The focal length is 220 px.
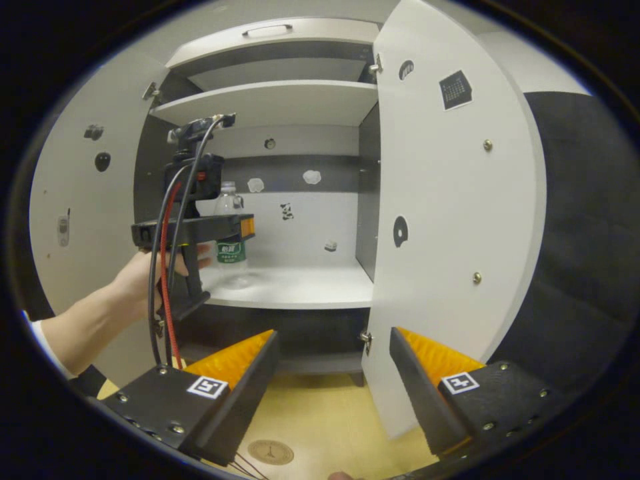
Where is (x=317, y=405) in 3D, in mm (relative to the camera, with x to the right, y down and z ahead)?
(-14, 466, 374)

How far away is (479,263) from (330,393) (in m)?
0.540

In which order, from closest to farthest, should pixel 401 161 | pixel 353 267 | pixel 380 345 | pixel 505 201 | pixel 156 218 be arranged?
1. pixel 505 201
2. pixel 401 161
3. pixel 380 345
4. pixel 156 218
5. pixel 353 267

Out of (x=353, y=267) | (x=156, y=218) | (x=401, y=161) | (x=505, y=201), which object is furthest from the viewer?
(x=353, y=267)

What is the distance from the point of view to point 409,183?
0.225 m

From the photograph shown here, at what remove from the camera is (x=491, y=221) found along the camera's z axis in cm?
10.4

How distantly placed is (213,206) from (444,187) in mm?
592

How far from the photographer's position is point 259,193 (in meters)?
0.575

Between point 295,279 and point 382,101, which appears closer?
point 382,101

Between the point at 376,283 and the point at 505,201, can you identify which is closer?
the point at 505,201

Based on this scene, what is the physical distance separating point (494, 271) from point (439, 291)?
7.1cm

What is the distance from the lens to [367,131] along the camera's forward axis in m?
0.455

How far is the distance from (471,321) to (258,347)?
0.150 meters

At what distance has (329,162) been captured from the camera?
0.576 metres

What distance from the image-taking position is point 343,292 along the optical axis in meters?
0.390

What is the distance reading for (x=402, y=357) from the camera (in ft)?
0.351

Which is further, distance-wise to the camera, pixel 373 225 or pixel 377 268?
pixel 373 225

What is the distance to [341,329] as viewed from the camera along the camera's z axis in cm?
55.8

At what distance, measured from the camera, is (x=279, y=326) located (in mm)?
565

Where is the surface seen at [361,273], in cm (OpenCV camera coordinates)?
(9.7, 9.0, 49.0)

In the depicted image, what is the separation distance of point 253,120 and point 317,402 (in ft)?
2.828

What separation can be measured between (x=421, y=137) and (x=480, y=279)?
172mm

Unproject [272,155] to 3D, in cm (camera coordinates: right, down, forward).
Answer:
(-13.9, -27.5, 55.8)
